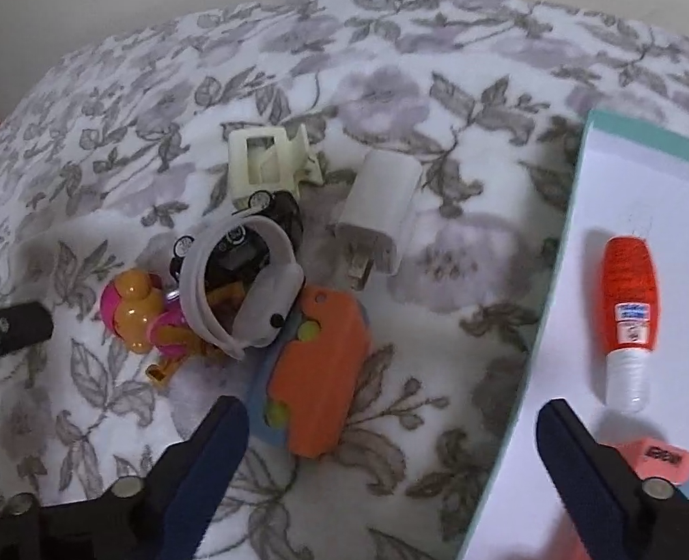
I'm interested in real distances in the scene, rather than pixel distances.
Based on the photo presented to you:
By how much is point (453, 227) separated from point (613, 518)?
6.36 inches

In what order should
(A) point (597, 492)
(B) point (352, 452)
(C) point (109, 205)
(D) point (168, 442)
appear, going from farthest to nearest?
1. (C) point (109, 205)
2. (D) point (168, 442)
3. (B) point (352, 452)
4. (A) point (597, 492)

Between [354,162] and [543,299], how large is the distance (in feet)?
0.431

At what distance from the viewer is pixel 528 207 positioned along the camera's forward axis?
7.77 inches

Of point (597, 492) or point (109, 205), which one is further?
point (109, 205)

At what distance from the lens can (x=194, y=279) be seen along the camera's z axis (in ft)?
0.523

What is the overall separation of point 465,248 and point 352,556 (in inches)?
5.83

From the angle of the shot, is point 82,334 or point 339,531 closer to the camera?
point 339,531

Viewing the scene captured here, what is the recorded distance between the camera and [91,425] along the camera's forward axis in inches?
7.91

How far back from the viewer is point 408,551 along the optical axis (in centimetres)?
14.0

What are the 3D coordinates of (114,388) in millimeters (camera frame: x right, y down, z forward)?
(-132, 60, 208)

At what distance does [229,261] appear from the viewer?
196 millimetres

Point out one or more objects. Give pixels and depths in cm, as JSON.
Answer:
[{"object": "orange-and-blue toy", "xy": [316, 371], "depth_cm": 16.4}, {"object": "orange glue bottle", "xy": [627, 309], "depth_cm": 14.0}, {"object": "cream hair clip", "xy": [272, 163], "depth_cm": 22.3}, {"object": "pink-and-orange figurine", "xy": [134, 313], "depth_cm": 19.0}, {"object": "black toy car", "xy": [244, 248], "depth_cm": 19.7}, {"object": "white charger plug", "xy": [381, 207], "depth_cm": 17.0}]

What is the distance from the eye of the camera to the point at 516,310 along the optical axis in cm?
17.5

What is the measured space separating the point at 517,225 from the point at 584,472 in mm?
145

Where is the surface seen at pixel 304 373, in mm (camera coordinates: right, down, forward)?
(-16, 37, 165)

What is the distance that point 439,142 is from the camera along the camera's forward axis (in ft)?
0.758

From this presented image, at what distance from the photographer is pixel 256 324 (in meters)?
0.170
